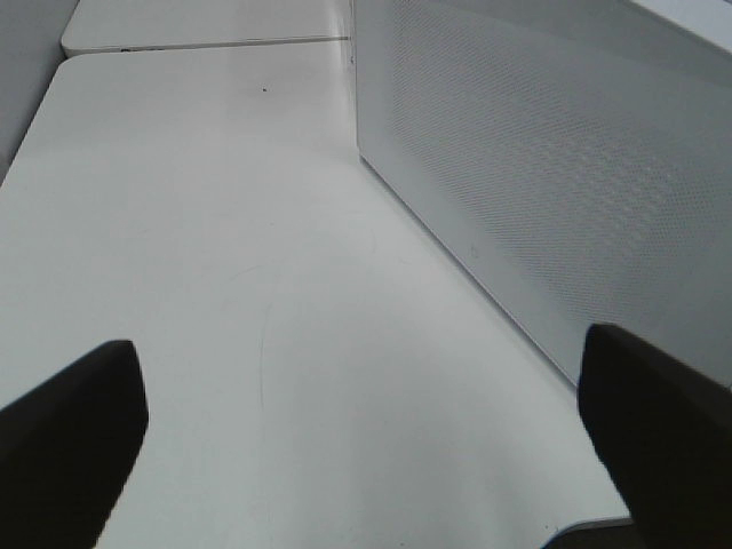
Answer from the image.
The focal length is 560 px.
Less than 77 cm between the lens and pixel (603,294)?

yep

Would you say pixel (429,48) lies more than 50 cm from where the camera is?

nope

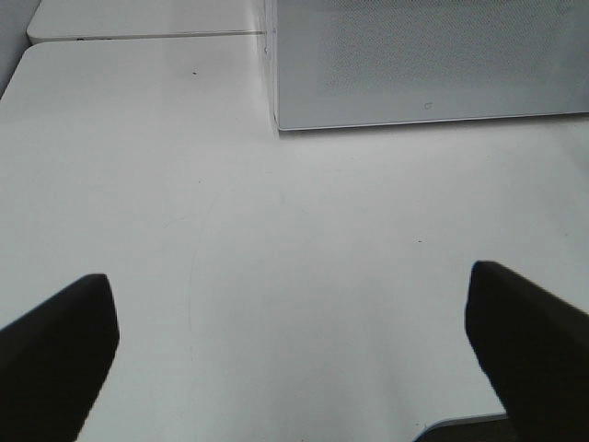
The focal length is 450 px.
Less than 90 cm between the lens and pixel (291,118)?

yep

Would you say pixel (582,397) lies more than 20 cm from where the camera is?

nope

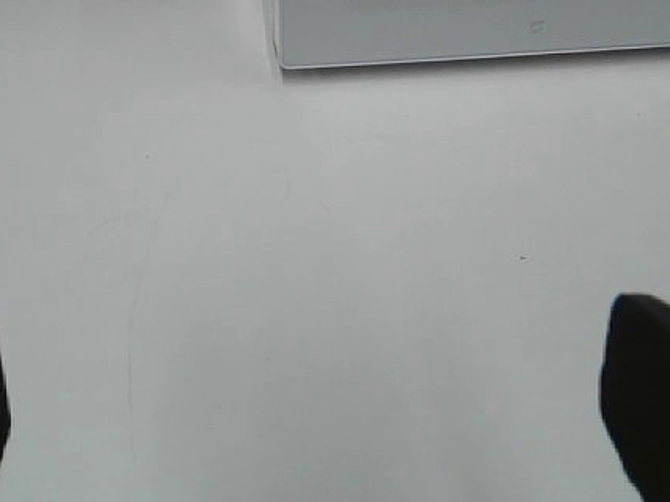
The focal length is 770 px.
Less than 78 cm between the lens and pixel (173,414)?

yep

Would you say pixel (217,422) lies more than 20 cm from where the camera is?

yep

